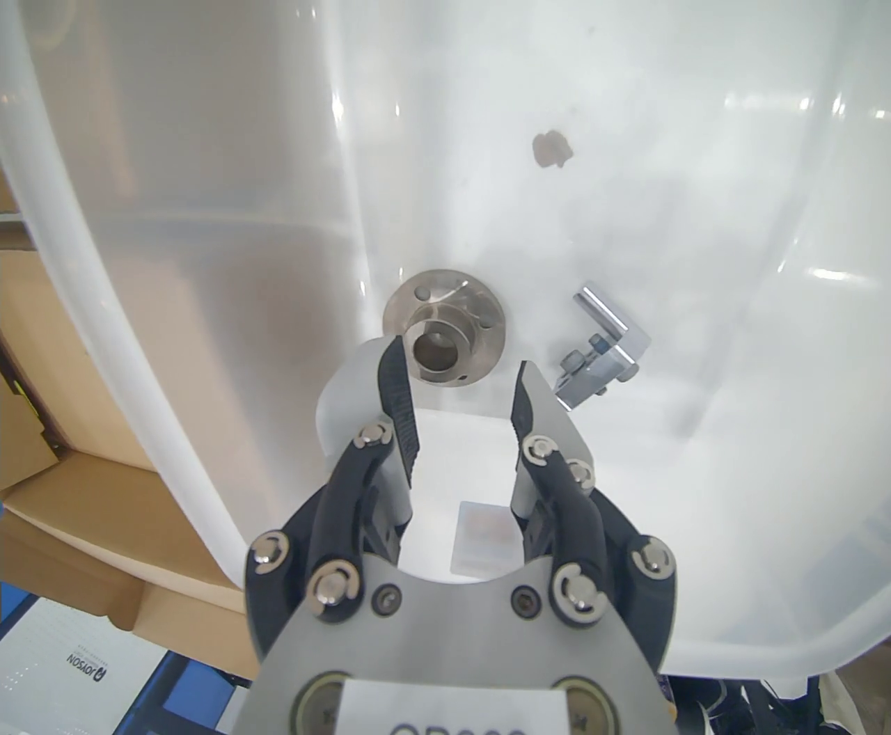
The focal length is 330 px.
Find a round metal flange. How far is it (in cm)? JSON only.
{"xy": [450, 320], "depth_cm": 13.1}
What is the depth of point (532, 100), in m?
0.105
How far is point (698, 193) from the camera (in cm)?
11.0
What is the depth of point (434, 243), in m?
0.132
